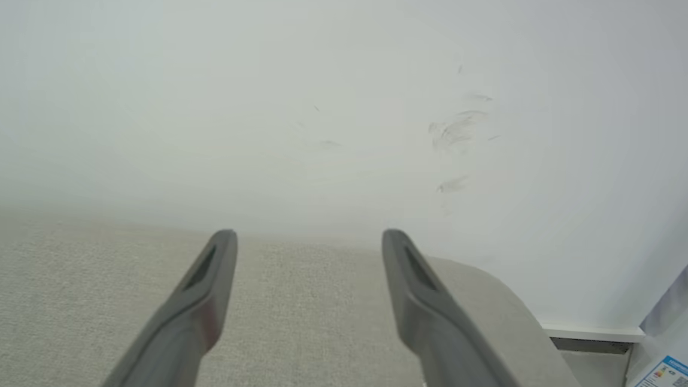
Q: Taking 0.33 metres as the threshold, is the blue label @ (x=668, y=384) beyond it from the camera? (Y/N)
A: Y
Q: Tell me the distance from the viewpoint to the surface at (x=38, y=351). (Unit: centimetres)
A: about 24.5 centimetres
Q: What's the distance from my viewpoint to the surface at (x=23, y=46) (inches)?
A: about 19.0 inches
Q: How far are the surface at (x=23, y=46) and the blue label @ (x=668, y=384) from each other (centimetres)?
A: about 119.0 centimetres
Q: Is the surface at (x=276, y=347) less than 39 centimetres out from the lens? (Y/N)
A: Y
